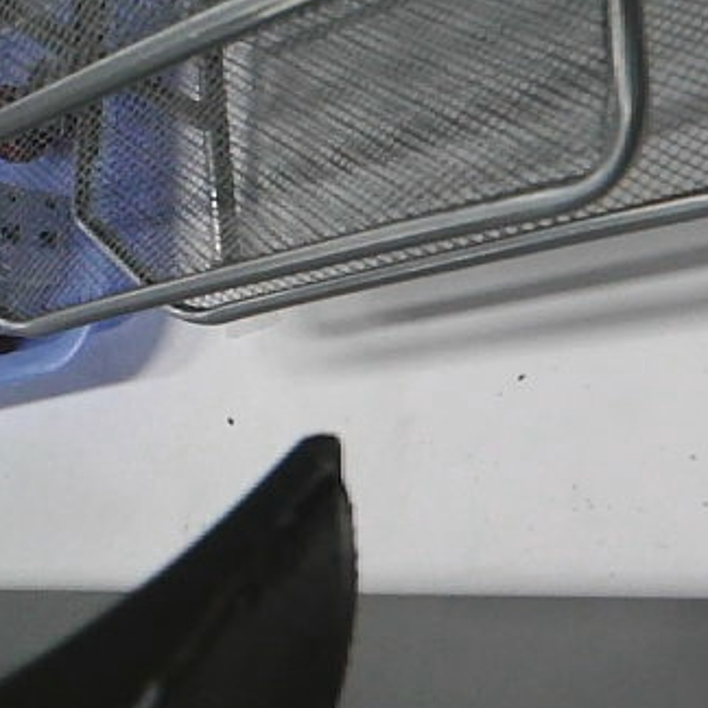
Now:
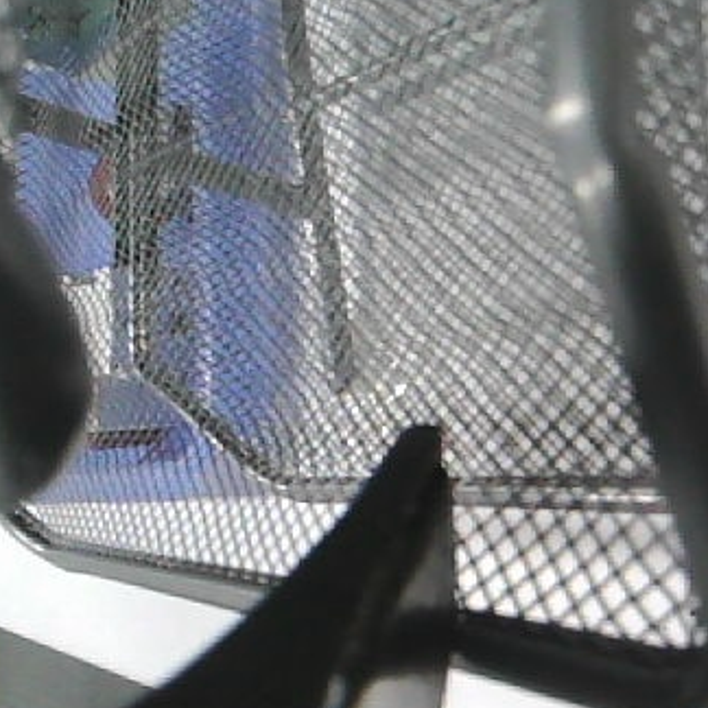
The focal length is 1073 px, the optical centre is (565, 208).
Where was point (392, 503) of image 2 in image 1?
on the gripper
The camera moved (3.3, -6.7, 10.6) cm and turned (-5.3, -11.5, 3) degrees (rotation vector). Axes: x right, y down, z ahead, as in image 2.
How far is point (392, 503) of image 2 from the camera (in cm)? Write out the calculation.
Same point in image 1: it moves with the camera, so can't triangulate
Depth by eye ≈ 9.5 cm
